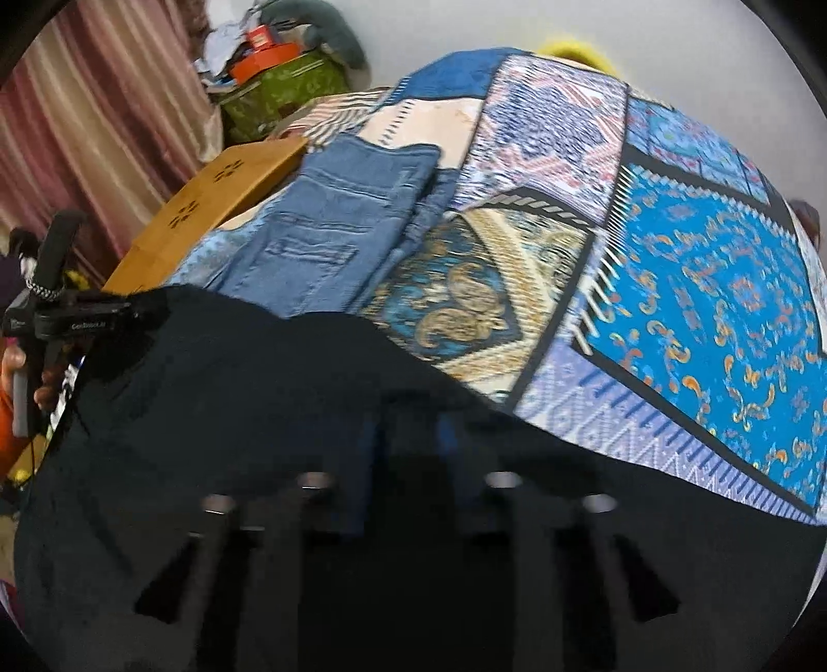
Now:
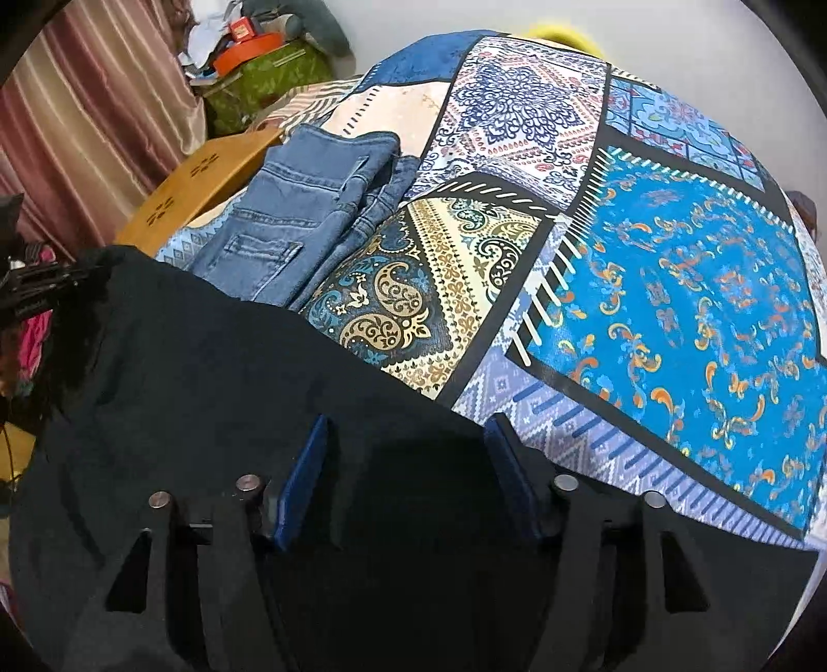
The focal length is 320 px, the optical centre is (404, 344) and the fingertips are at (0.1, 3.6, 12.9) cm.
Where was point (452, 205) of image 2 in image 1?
[506, 216]
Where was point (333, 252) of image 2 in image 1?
[390, 255]
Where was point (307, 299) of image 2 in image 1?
[369, 298]
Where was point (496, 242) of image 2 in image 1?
[552, 250]
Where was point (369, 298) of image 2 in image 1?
[445, 294]
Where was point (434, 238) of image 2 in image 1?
[497, 243]
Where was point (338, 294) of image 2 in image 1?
[415, 290]
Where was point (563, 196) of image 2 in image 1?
[595, 210]
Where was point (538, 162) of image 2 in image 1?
[569, 178]
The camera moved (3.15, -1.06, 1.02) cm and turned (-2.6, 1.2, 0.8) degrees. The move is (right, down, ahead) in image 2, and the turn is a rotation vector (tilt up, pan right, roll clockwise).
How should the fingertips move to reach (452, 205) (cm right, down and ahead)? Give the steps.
In image 1: (506, 216)
Lens distortion: too large to triangulate
Depth by eye ≈ 16.6 cm
Right of the camera ≈ 2.7 cm
Down from the camera ≈ -7.8 cm
Offset = (right, down, depth) - fingertips = (2.7, -7.8, 16.6) - (0.1, 3.6, 12.9) = (2.6, -11.4, 3.7) cm
Is that point where the fingertips would close? no
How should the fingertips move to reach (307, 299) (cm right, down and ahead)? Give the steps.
In image 1: (369, 298)
Lens distortion: too large to triangulate
Depth by eye ≈ 18.8 cm
Right of the camera ≈ -5.9 cm
Down from the camera ≈ -2.8 cm
Offset = (right, down, depth) - fingertips = (-5.9, -2.8, 18.8) - (0.1, 3.6, 12.9) = (-6.0, -6.4, 5.9) cm
Is that point where the fingertips would close? no
